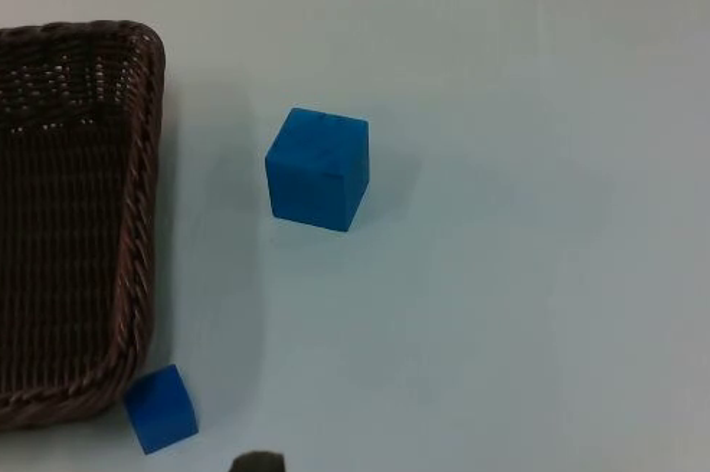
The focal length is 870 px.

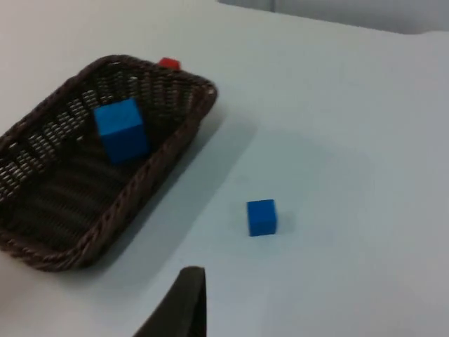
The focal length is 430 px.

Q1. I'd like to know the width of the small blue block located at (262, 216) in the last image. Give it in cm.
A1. 2.9 cm.

